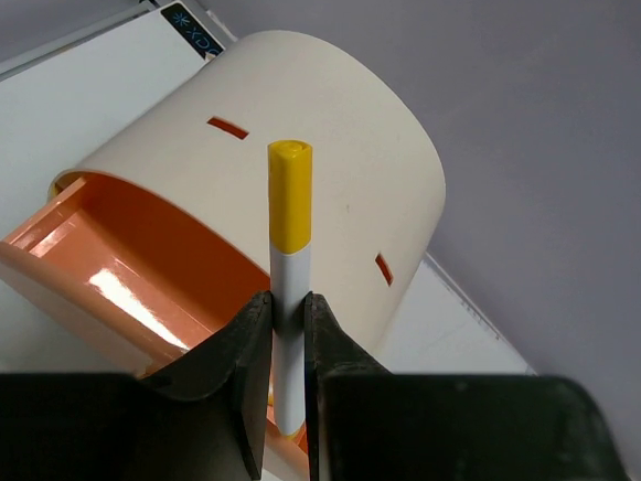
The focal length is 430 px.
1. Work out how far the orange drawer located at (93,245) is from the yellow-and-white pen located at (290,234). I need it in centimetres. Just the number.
16.1
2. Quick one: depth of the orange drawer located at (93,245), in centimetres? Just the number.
23.2
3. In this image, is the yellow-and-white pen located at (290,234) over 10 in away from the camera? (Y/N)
N
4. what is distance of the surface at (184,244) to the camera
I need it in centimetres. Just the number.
25.2
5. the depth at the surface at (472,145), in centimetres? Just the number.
50.0
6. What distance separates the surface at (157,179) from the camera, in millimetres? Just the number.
196
